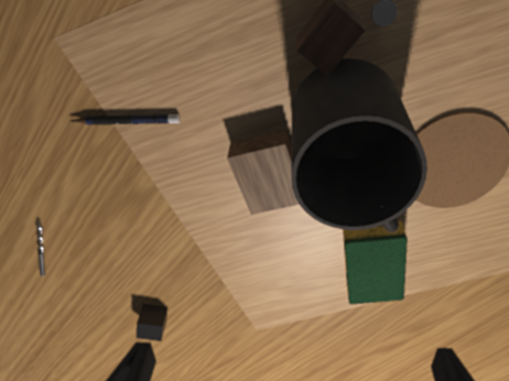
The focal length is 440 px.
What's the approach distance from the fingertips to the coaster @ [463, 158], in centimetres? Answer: 27.8 cm
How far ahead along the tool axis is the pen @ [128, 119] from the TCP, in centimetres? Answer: 26.9 cm
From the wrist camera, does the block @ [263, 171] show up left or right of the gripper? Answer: Left
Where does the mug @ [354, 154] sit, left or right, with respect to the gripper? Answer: Right
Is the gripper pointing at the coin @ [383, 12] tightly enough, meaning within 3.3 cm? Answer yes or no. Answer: No
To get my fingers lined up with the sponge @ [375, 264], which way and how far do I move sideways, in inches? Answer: 2.9 in right
